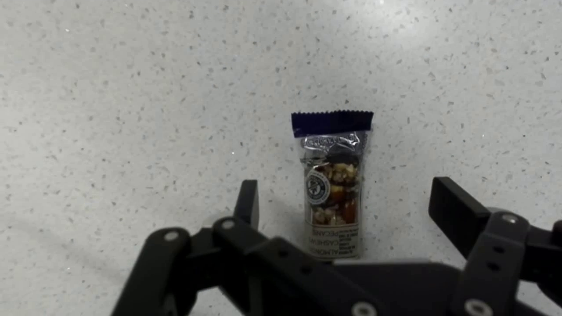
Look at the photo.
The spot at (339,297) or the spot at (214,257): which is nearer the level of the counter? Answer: spot at (214,257)
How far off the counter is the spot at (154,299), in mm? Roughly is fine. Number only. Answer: 127
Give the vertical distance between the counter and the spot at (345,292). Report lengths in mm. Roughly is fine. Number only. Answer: 131
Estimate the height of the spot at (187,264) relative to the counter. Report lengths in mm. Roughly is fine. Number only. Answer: 104
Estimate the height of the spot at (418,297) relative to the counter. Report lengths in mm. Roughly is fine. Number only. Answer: 125
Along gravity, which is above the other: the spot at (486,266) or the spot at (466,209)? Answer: spot at (486,266)
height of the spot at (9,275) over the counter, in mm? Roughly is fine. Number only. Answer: 0
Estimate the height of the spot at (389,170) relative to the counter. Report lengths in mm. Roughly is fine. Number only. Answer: 0
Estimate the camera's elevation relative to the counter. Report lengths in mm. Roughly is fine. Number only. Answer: 196
